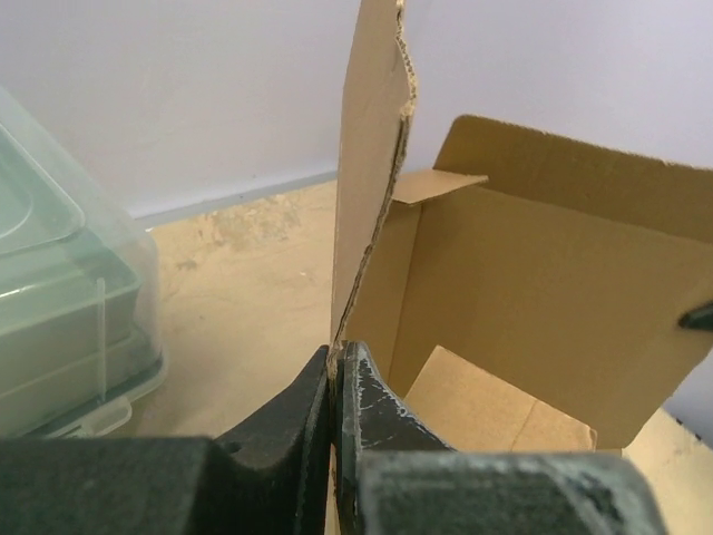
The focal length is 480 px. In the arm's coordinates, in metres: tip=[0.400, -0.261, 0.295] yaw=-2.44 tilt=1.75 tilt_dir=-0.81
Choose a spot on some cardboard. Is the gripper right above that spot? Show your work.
Cardboard: at (475, 409)
Spot straight below the gripper: below the picture
Error right in the picture ≈ 0.043 m
Error up in the picture ≈ -0.013 m (measured parallel to the ground, though from here the point appears above the landing spot)
Picture right, in the arm's axes = (cos(yaw), sin(yaw)) = (cos(-2.44), sin(-2.44)) = (-0.764, -0.645)
Picture up, in the arm's axes = (-sin(yaw), cos(yaw)) = (0.645, -0.764)
Move = error right × picture right + error up × picture up = 0.043 × (-0.764, -0.645) + (-0.013) × (0.645, -0.764) = (-0.041, -0.018) m
Goal = tip + move = (0.400, -0.261) + (-0.041, -0.018) = (0.359, -0.279) m
Distance to move = √((-0.041)² + (-0.018)²) = 0.045 m
Lined up (within 0.02 m)? 0.045 ≥ 0.02, so no
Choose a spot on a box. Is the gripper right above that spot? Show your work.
Box: at (534, 256)
Spot straight below the gripper: below the picture
Error right in the picture ≈ 0.135 m
Error up in the picture ≈ 0.154 m
Picture right, in the arm's axes = (cos(yaw), sin(yaw)) = (cos(-2.44), sin(-2.44)) = (-0.764, -0.645)
Picture up, in the arm's axes = (-sin(yaw), cos(yaw)) = (0.645, -0.764)
Move = error right × picture right + error up × picture up = 0.135 × (-0.764, -0.645) + 0.154 × (0.645, -0.764) = (-0.004, -0.205) m
Goal = tip + move = (0.400, -0.261) + (-0.004, -0.205) = (0.396, -0.466) m
Distance to move = √((-0.004)² + (-0.205)²) = 0.205 m
Lined up (within 0.02 m)? 0.205 ≥ 0.02, so no
